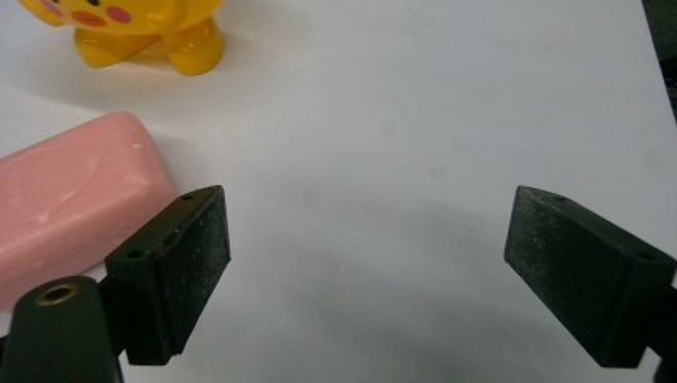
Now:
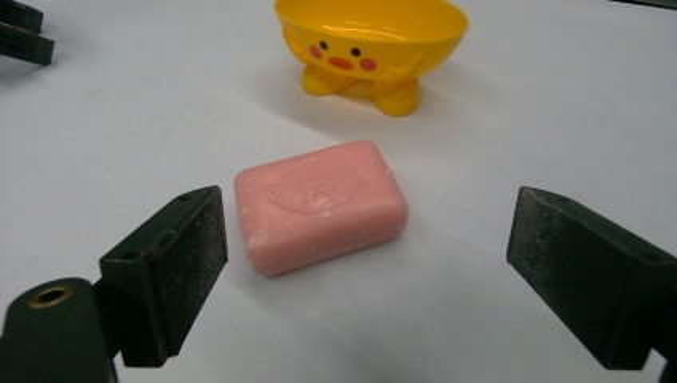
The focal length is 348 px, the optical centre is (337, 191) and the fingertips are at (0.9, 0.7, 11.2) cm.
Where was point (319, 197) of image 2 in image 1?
[39, 199]
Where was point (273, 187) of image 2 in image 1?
out of view
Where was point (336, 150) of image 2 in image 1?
[74, 133]
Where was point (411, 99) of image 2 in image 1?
[207, 51]
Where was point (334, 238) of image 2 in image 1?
[65, 246]
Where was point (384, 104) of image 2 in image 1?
[175, 62]
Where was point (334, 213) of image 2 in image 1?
[55, 215]
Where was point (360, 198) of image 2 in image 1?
[94, 188]
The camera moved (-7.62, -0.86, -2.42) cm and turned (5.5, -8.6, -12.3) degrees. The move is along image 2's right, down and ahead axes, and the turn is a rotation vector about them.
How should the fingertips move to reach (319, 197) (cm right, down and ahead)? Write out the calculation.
Match in image 1: (39, 199)
Lens distortion: small
Without the rotation = (39, 199) rotated by (-5.5, 8.6, 12.3) degrees = (121, 178)
Shift in x = 121 − 319 = -198 px
Pixels from centre = 121 − 337 = -216 px
Depth = (focal length × move right − pixels from centre × move ahead) / shift = (348 × (-7.62) − (-216) × (-2.42)) / (-198) = (-2651.76 − 522.72) / (-198) = -3174.48 / (-198) = 16.0 cm
Right of the camera = (x − centre x) × depth / focal length = (319 − 337) × 16.0 / 348 = -0.8 cm
Down from the camera = (y − centre y) × depth / focal length = (197 − 191) × 16.0 / 348 = 0.3 cm
Offset = (right, down, depth) − fingertips = (-0.8, 0.3, 16.0) − (0.9, 0.7, 11.2) = (-1.7, -0.4, 4.8) cm
Between the fingers? no
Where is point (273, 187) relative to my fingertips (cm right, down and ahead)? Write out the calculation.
Match in image 1: out of view, so can't triangulate
Depth ≈ 16.4 cm
Right of the camera = (x − centre x) × depth / focal length = (273 − 337) × 16.4 / 348 = -3.0 cm
Down from the camera = (y − centre y) × depth / focal length = (187 − 191) × 16.4 / 348 = -0.2 cm
Offset = (right, down, depth) − fingertips = (-3.0, -0.2, 16.4) − (0.9, 0.7, 11.2) = (-3.9, -0.9, 5.2) cm
Between the fingers? no
